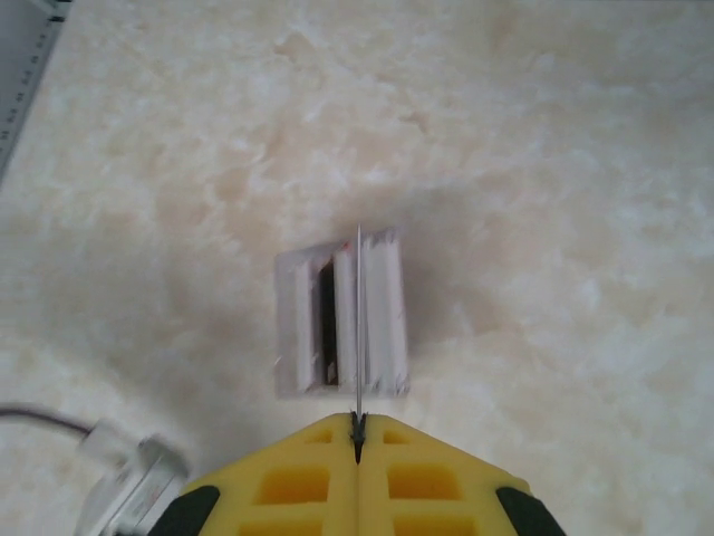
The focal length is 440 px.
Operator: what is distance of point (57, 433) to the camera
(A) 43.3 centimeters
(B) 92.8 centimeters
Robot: (A)
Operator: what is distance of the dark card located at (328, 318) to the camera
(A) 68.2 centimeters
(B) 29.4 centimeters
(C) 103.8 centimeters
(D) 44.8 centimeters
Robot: (B)
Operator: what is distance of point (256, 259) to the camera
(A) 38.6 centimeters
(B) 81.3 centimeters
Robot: (A)
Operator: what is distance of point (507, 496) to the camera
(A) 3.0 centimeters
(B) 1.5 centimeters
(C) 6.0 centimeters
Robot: (C)
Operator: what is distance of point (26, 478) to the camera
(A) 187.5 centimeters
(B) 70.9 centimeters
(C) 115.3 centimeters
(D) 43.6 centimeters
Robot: (D)
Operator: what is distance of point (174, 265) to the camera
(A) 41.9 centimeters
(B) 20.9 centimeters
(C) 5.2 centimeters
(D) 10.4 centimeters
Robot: (A)
